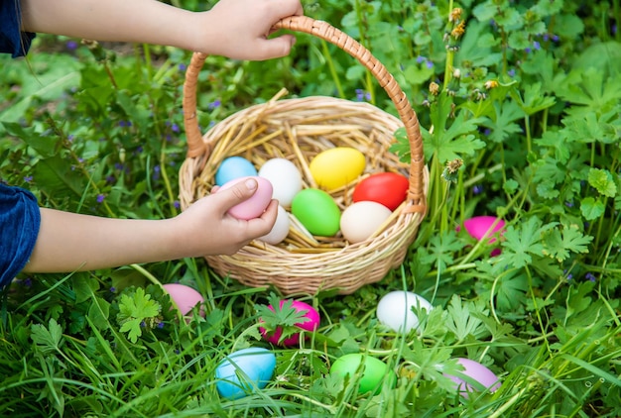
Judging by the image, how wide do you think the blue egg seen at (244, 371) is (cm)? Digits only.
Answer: 3.7
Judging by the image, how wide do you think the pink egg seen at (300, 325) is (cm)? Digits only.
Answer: 4.1
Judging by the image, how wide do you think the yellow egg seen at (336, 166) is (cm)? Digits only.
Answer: 4.1
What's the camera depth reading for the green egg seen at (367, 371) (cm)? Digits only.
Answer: 89.3
